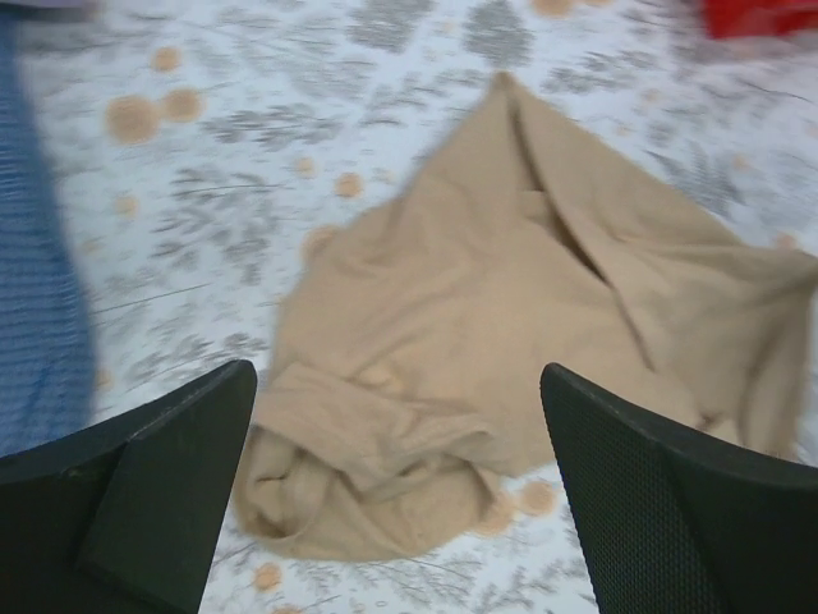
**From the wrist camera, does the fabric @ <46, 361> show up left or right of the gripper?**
left

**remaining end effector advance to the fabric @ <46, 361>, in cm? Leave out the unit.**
10.6

